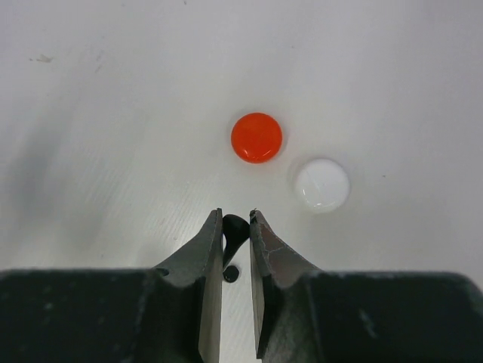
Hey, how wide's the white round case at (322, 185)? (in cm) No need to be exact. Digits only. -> 5
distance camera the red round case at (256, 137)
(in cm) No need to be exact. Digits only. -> 28
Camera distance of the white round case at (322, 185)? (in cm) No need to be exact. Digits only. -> 26
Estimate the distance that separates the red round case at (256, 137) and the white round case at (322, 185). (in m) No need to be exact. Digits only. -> 0.07
